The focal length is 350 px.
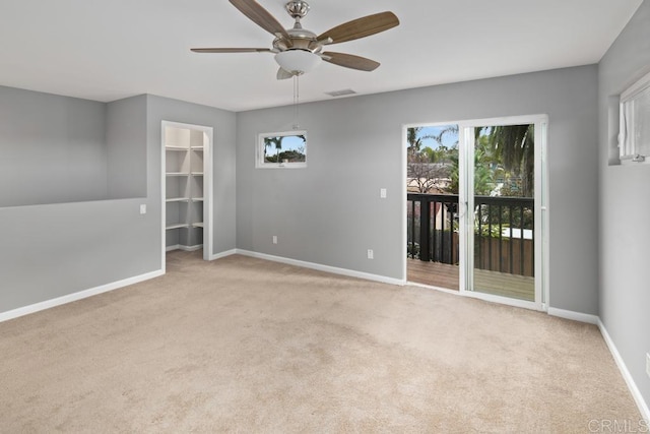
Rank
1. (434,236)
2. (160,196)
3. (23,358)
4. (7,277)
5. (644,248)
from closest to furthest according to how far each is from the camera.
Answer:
1. (644,248)
2. (23,358)
3. (7,277)
4. (160,196)
5. (434,236)

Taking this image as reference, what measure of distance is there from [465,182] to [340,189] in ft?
5.41

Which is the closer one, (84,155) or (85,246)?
(85,246)

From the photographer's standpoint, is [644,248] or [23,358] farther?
[23,358]

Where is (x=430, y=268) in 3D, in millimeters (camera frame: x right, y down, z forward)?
(1631, 804, 5359)

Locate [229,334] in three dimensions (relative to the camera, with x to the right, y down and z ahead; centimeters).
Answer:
(-85, 104, 304)

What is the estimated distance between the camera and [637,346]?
2.19 metres

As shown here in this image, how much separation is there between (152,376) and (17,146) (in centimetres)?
382

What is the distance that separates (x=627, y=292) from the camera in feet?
7.84

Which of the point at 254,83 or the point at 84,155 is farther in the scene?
the point at 84,155

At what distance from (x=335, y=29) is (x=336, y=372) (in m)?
2.21

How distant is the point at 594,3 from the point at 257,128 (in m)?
4.52

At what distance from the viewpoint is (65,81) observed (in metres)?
3.96

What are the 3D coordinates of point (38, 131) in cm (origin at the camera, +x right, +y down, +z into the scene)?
(-371, -110, 447)

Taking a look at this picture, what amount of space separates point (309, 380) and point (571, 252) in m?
2.81

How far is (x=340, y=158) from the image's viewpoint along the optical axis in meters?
4.81

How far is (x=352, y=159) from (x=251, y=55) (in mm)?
2040

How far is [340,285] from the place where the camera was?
175 inches

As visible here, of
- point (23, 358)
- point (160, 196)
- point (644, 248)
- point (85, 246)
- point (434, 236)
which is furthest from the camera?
point (434, 236)

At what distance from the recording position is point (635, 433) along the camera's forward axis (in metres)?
1.89

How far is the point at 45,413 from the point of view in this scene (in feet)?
6.65

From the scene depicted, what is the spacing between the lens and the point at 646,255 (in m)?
2.03

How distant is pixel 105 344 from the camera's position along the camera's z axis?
2867mm
